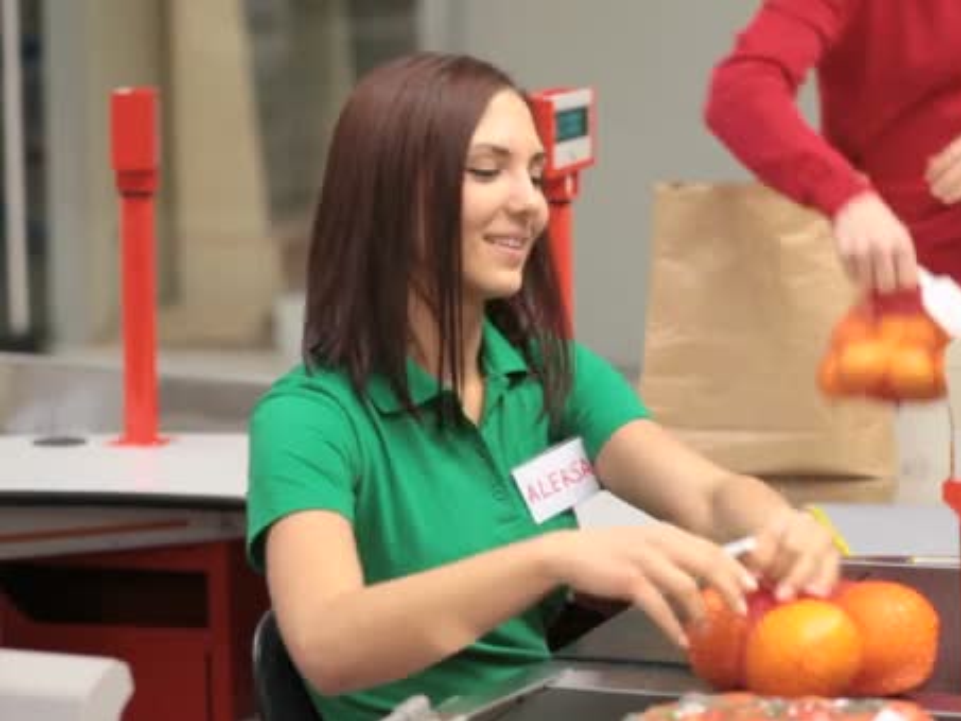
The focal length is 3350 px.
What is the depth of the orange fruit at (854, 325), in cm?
361.1
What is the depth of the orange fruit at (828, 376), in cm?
357.2
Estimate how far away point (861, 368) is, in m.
3.52
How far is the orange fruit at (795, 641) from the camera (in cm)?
241.3
